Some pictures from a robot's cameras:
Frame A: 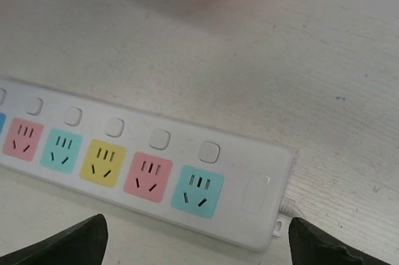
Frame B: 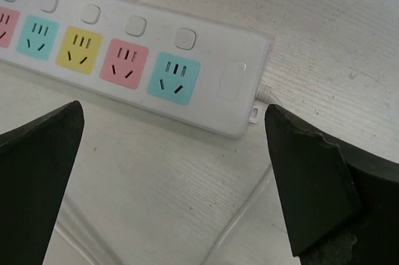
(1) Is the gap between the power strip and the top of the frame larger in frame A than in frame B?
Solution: yes
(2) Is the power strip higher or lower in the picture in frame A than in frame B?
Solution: lower
